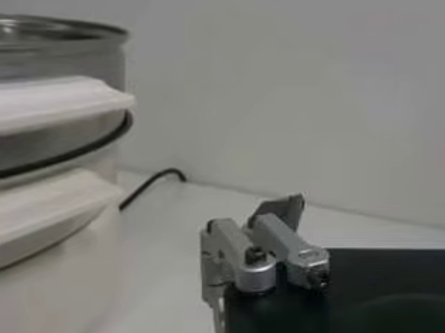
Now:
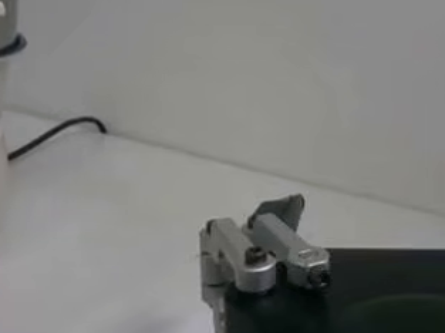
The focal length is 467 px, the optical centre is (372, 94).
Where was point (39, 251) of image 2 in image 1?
[155, 304]
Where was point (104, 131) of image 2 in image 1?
[184, 180]
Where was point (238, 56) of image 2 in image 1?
[303, 100]
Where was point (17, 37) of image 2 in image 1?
[125, 113]
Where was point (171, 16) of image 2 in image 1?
[238, 68]
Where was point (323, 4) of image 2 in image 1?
[381, 46]
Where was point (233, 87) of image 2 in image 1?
[301, 130]
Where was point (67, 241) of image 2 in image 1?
[177, 293]
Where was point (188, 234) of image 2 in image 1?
hidden
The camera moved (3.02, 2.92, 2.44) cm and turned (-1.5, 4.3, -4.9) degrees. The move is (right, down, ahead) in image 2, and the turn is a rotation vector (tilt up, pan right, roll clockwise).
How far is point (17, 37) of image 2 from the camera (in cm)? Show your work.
In image 1: (125, 113)
Lens distortion: small
With the camera's turn undone = (125, 113) rotated by (1.5, -4.3, 4.9) degrees = (78, 78)
Disparity in x = 78 - 17 = 61 px
Pixels from centre = 78 - 372 = -294 px
Depth = (focal length × move right - pixels from centre × move ahead) / disparity = (467 × 3.02 - (-294) × 2.44) / 61 = (1410.34 - (-717.36)) / 61 = 2127.7 / 61 = 34.9 cm
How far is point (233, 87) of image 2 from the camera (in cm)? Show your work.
In image 1: (301, 130)
Lens distortion: small
With the camera's turn undone = (301, 130) rotated by (1.5, -4.3, 4.9) degrees = (262, 110)
Disparity in x = 262 - 233 = 29 px
Pixels from centre = 262 - 372 = -110 px
Depth = (focal length × move right - pixels from centre × move ahead) / disparity = (467 × 3.02 - (-110) × 2.44) / 29 = (1410.34 - (-268.4)) / 29 = 1678.74 / 29 = 57.9 cm
